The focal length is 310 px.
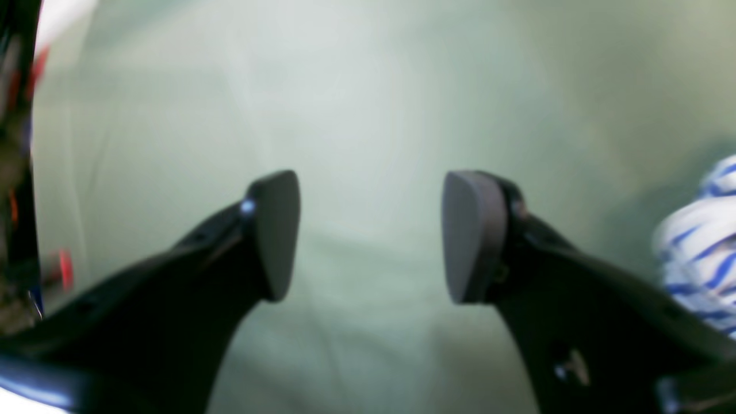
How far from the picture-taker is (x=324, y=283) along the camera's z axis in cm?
26.1

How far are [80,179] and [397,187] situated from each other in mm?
413

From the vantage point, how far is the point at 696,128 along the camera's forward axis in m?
0.19

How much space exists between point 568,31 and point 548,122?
0.231ft

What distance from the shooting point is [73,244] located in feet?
1.23

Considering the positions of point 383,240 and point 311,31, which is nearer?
point 383,240

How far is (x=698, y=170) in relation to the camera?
19.1 cm

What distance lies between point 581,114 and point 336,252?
8.24 inches

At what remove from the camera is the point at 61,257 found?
38.1cm

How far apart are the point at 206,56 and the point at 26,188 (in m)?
0.34

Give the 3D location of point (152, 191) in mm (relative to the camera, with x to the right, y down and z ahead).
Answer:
(-248, -21, 347)

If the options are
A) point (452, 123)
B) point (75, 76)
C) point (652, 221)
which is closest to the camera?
point (652, 221)

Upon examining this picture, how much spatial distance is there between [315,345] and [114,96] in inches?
16.05

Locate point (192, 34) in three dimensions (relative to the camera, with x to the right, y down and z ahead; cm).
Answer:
(-21.5, -20.8, 36.5)

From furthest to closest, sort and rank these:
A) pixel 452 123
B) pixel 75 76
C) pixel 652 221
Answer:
pixel 75 76 → pixel 452 123 → pixel 652 221

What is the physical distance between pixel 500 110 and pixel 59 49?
2.055 ft

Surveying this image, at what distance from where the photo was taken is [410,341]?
23.1 centimetres

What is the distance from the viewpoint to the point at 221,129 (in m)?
0.33

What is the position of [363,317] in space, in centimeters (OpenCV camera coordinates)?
(-0.8, 8.4, 24.6)

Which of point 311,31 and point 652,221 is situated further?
point 311,31

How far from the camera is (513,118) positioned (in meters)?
0.23

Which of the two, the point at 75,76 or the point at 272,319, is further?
the point at 75,76

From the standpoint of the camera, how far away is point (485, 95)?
241 millimetres
